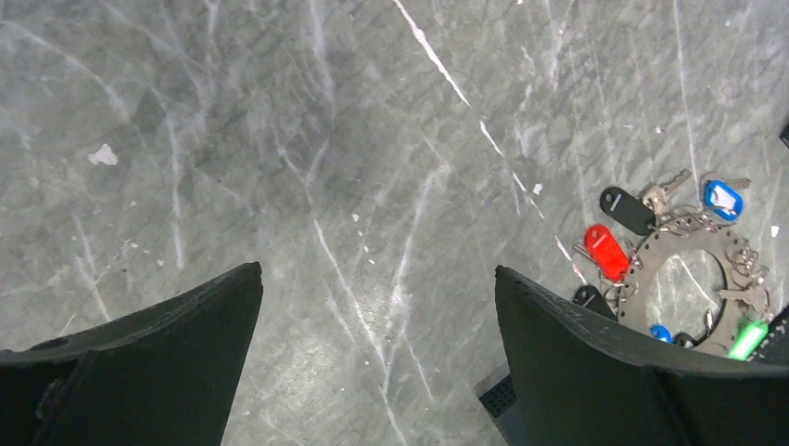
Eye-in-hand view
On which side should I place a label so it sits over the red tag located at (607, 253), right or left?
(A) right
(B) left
(A) right
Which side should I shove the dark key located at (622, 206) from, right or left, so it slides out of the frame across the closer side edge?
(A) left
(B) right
(A) left
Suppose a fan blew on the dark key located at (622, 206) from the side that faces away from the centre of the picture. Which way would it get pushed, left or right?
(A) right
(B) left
(B) left
